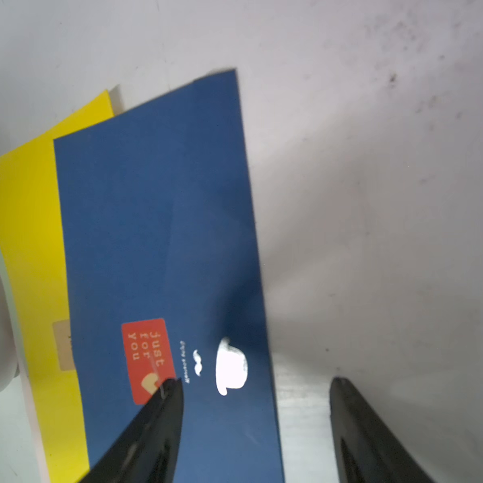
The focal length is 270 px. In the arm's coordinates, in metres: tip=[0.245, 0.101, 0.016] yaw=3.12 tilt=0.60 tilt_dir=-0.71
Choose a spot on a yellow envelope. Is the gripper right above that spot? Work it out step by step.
Yellow envelope: pixel (19, 178)
Where the gripper would land: (268, 373)
Offset right in the image ≈ -0.162 m
Offset up in the image ≈ 0.078 m
Image right, in the arm's axes = (cos(yaw), sin(yaw)) = (cos(3.12), sin(3.12)) = (-1.000, 0.022)
Image up, in the arm's axes = (-sin(yaw), cos(yaw)) = (-0.022, -1.000)
Move = offset right × image right + offset up × image up = -0.162 × (-1.000, 0.022) + 0.078 × (-0.022, -1.000) = (0.160, -0.082) m
New position = tip + move = (0.245, 0.101) + (0.160, -0.082) = (0.405, 0.019) m
Distance to move = √(0.160² + (-0.082)²) = 0.180 m
Lined up (within 0.02 m)? 0.180 ≥ 0.02, so no
